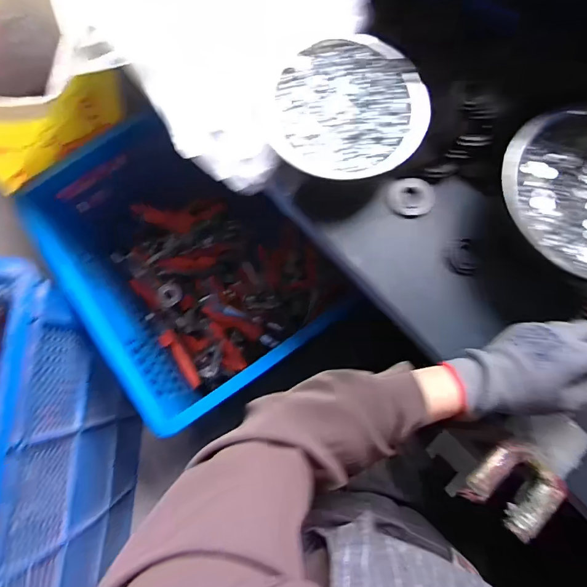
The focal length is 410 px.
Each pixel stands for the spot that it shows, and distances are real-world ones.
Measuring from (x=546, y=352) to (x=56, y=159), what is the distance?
725 millimetres

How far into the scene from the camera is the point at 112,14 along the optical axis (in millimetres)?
516

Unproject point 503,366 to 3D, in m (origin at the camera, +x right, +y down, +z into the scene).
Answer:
(0.191, 0.066, 0.369)

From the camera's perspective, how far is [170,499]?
0.897ft

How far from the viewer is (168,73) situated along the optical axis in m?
0.502

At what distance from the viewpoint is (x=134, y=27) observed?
20.46 inches

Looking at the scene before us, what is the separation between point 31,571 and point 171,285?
53.8cm

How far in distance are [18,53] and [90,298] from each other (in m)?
0.458

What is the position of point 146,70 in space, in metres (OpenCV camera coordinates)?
(-0.181, -0.274, 0.499)

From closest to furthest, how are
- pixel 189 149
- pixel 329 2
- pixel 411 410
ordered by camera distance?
pixel 411 410, pixel 189 149, pixel 329 2

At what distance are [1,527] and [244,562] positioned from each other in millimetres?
446

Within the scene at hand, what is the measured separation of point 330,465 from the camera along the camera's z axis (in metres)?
0.347

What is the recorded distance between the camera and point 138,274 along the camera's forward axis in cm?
95.0

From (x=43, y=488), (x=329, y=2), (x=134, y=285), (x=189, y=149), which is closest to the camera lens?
(x=189, y=149)

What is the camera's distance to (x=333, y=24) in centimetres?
50.6

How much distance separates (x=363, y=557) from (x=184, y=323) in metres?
0.732

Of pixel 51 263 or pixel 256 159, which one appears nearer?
pixel 256 159

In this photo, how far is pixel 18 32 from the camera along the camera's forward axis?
2.276 ft

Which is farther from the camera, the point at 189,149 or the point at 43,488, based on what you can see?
the point at 43,488

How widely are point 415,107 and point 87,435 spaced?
711 millimetres

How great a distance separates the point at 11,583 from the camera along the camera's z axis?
532 millimetres

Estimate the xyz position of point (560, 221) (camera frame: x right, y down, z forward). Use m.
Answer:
(0.264, -0.072, 0.402)

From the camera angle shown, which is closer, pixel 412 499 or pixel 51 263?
pixel 412 499
